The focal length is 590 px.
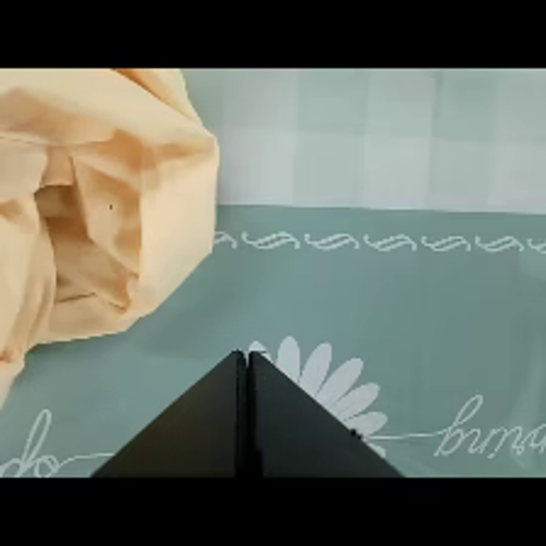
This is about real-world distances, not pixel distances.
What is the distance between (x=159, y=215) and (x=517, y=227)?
21.6cm

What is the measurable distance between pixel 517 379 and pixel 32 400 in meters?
0.279

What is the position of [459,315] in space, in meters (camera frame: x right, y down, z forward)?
(0.120, 0.019, 0.342)

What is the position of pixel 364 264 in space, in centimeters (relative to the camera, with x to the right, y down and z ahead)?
(6.1, -1.0, 32.4)

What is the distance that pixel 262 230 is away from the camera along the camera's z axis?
1.014 feet

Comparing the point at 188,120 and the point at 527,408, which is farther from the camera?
the point at 527,408

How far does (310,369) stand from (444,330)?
8.4cm

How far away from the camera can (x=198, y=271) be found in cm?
30.4

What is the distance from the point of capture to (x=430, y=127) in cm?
32.3

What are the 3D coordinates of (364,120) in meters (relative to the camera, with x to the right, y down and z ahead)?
(0.059, -0.087, 0.314)

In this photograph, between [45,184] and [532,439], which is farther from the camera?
[532,439]

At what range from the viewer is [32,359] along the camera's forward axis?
0.292m

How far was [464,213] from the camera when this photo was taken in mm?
334

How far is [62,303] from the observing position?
0.933 feet

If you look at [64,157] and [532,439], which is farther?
[532,439]

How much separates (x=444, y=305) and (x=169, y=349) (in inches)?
6.28

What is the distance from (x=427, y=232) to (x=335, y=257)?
57 mm

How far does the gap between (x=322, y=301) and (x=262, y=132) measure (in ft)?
0.314

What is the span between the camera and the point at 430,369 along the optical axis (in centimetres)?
34.2

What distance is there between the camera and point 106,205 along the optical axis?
0.266 m

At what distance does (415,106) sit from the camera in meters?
0.319
